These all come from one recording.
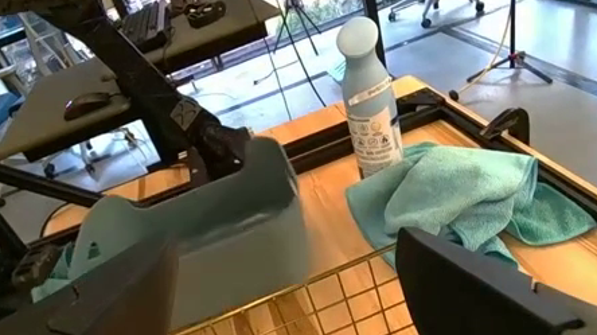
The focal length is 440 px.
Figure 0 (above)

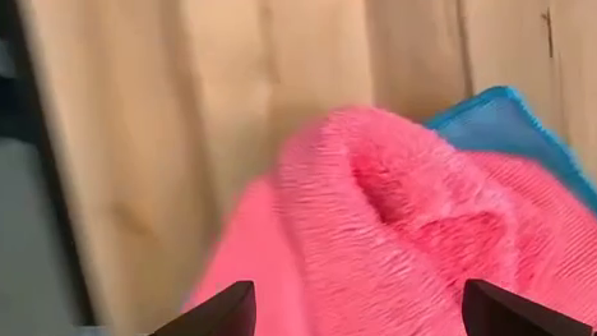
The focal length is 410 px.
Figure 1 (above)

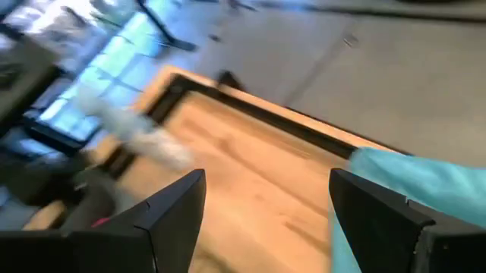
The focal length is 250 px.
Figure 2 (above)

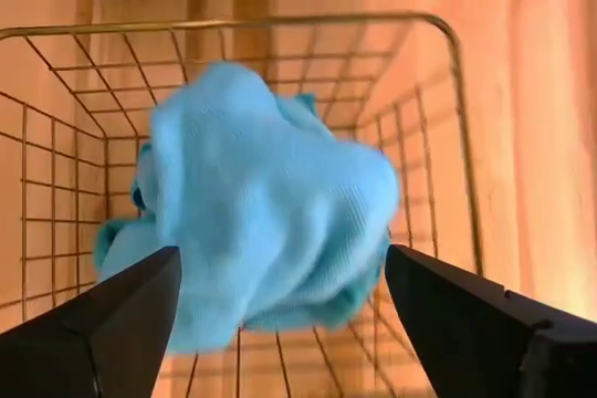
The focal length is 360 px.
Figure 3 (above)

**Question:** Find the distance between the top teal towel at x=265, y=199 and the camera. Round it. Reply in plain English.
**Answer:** About 16 cm from the camera.

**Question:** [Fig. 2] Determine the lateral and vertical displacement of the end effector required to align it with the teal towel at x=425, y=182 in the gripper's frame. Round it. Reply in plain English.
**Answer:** Roughly 21 cm right and 10 cm down.

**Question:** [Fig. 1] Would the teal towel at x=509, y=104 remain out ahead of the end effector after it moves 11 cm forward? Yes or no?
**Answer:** No.

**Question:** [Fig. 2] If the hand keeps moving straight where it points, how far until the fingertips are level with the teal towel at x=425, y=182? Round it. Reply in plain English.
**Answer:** 17 cm more.

